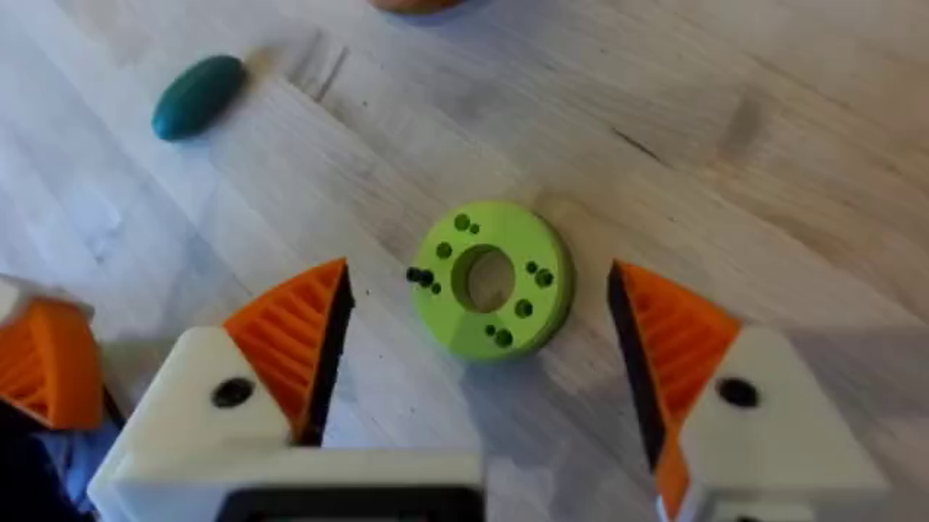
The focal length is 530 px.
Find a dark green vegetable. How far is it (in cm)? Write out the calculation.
Position in the image: (198, 96)
Edges: (158, 136), (236, 58)
Apparent size = √((236 − 158)² + (136 − 58)²) = 110 px
Real size ≈ 8.8 cm
Depth = focal length × real size / apparent size = 530 × 8.8 / 110 = 42.4 cm
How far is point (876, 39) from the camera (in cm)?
24.8
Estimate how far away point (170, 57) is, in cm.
46.3
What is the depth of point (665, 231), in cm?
27.3
